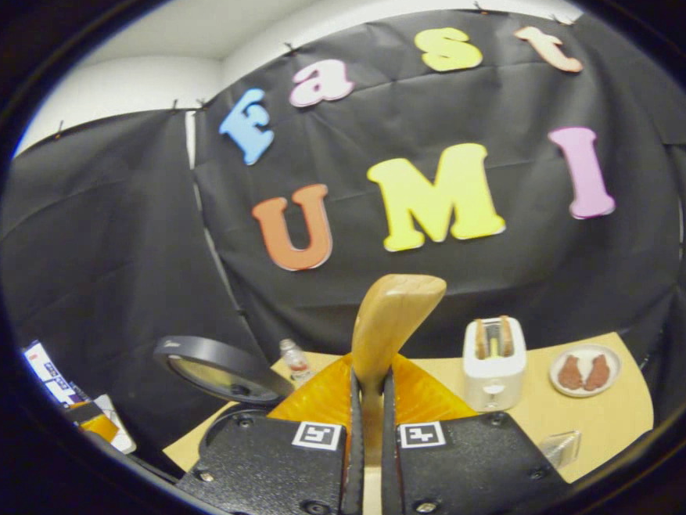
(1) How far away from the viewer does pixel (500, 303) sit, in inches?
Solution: 26.2in
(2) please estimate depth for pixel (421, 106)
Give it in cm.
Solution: 64.8cm
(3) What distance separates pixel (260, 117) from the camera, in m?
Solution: 0.833m
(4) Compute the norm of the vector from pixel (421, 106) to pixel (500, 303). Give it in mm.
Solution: 760mm
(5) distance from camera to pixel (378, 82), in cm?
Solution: 67.4cm
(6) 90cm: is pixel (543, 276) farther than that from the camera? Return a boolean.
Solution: False
